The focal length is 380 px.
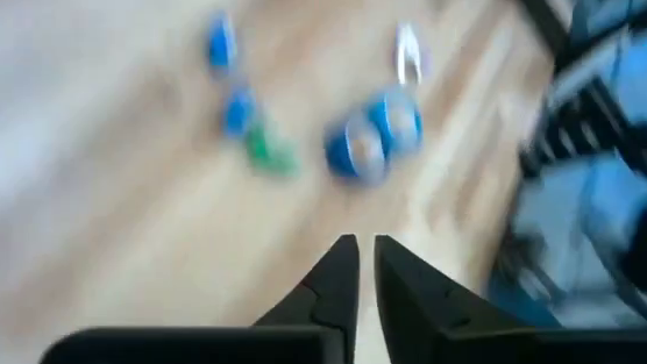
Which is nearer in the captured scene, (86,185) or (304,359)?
(304,359)

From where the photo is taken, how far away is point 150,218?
10.63 inches

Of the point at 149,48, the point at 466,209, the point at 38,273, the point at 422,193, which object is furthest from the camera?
the point at 466,209

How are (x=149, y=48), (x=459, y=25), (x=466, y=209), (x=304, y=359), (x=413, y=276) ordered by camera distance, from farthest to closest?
(x=459, y=25), (x=466, y=209), (x=149, y=48), (x=413, y=276), (x=304, y=359)

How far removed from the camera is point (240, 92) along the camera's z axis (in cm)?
32.8

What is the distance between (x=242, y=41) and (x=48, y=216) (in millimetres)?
206

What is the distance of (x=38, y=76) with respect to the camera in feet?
0.83

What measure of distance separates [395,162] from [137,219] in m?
0.26

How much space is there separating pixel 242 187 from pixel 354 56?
7.80 inches

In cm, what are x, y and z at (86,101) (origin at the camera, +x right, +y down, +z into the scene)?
(-16.5, -5.6, 26.5)

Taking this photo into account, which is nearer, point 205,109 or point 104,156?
point 104,156

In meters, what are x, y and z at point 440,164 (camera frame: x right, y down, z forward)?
(0.139, -0.021, 0.444)

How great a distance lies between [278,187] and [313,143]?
5.8 cm

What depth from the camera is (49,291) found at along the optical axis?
0.761ft

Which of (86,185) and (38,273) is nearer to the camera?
(38,273)

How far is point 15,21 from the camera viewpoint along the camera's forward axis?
25.4cm

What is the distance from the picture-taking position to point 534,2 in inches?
25.48

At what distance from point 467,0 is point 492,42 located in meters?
0.07

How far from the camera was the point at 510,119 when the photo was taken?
547mm

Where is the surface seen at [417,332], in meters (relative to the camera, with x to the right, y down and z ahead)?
(0.017, 0.028, 0.069)

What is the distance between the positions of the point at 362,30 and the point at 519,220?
1.039ft

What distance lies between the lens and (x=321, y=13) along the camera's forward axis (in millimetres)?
397

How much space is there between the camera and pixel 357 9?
42.7 centimetres
